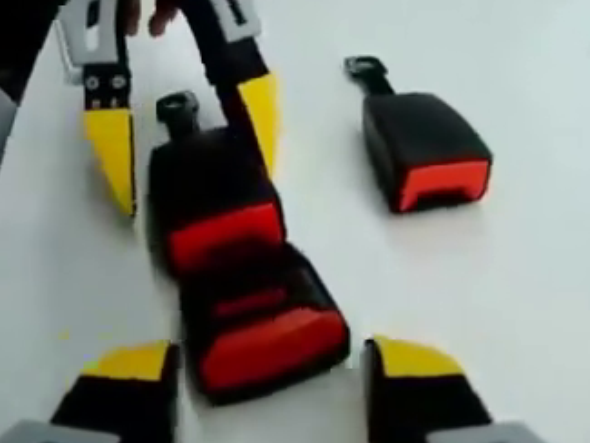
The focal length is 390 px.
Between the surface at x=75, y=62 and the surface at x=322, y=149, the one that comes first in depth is the surface at x=75, y=62.
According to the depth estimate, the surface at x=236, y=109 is 18 centimetres from the camera.
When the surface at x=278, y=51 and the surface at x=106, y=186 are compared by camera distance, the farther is the surface at x=278, y=51.
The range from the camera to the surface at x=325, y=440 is 11 centimetres.
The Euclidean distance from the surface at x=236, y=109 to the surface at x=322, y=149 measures 6 centimetres.
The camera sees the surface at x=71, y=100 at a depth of 27 centimetres.
